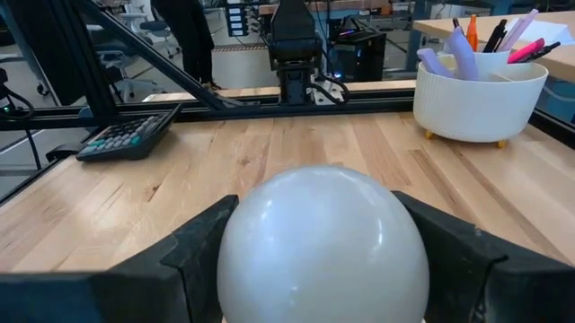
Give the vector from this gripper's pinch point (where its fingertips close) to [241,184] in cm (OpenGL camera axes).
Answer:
(-6.6, -0.9, -25.0)

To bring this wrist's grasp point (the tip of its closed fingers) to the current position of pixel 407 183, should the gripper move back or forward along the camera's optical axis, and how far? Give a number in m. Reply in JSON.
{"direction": "forward", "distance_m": 0.230}

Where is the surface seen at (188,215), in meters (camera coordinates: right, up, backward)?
(-0.106, -0.058, -0.313)

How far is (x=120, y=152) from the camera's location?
1.387 ft

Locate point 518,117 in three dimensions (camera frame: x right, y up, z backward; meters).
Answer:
(0.291, 0.055, -0.357)

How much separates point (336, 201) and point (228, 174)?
0.32m

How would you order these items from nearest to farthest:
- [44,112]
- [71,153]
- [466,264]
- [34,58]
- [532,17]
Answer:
[466,264]
[532,17]
[71,153]
[44,112]
[34,58]

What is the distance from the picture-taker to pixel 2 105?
1.944 ft

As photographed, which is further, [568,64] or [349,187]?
[568,64]

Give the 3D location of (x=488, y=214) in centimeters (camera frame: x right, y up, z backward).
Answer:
(20.2, -5.2, -28.5)

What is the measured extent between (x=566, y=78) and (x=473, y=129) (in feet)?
0.88

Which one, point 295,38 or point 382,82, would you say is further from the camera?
point 382,82

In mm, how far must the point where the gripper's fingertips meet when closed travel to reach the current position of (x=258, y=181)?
257

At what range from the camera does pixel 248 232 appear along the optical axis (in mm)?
73

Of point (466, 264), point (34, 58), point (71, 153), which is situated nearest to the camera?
point (466, 264)

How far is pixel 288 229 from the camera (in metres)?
0.07

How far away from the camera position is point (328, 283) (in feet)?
0.21

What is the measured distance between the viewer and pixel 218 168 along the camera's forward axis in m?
0.40

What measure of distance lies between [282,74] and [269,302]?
47.3 cm

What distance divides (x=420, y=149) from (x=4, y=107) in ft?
2.62

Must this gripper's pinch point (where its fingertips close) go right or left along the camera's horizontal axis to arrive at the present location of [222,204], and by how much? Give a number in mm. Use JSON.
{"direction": "left", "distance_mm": 31}

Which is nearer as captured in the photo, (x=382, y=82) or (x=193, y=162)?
(x=193, y=162)

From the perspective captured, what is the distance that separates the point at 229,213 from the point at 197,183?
0.976ft

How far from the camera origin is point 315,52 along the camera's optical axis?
0.47 m

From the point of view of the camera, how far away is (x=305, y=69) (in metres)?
0.49

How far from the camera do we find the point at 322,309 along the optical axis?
6.4cm

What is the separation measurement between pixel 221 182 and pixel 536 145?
1.402 ft
